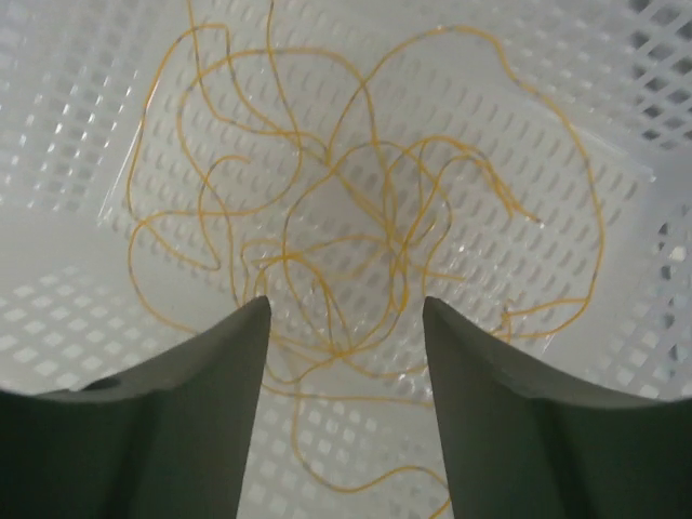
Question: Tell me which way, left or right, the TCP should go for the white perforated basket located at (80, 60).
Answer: left

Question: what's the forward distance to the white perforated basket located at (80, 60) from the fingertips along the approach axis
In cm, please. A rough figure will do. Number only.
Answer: 13

